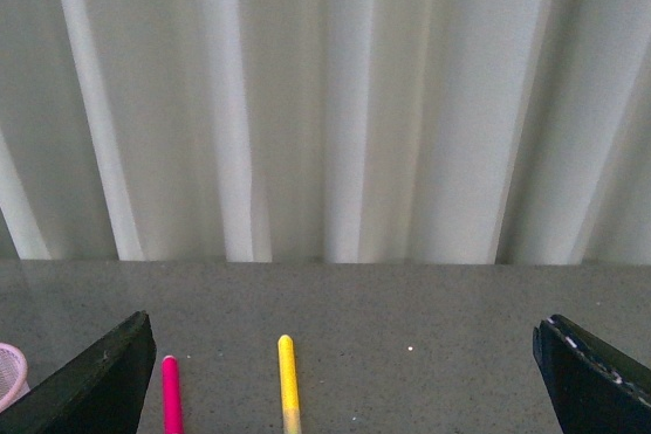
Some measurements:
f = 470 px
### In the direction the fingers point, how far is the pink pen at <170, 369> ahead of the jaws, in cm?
25.6cm

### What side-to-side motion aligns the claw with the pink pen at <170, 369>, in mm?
left: 139mm

